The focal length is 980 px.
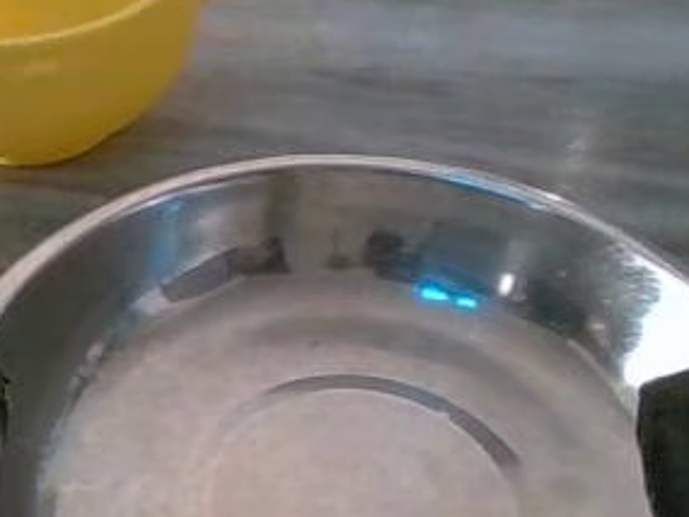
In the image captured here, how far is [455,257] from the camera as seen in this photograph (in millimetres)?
227

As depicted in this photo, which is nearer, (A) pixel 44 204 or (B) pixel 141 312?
(B) pixel 141 312

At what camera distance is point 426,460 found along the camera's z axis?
0.204 m

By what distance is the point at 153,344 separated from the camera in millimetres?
204

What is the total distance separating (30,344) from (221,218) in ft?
0.177

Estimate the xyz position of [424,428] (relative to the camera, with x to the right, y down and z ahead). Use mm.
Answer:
(17, 36, 210)

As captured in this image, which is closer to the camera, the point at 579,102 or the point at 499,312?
the point at 499,312

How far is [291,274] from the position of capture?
0.728 ft

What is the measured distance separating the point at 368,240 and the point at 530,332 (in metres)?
0.041

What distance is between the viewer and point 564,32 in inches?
14.87

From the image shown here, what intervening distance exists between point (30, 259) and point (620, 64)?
23.8cm

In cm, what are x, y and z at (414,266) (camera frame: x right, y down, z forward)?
(1.5, 0.2, 22.7)

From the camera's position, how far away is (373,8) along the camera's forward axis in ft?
1.240

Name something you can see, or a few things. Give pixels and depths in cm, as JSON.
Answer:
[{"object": "plate", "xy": [375, 510], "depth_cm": 19.4}]

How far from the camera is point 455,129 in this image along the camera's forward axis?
1.039ft

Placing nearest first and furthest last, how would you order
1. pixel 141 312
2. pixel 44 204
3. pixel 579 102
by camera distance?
pixel 141 312 < pixel 44 204 < pixel 579 102

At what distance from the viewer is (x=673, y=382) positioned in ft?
0.330

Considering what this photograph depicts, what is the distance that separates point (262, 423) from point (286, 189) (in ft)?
0.183
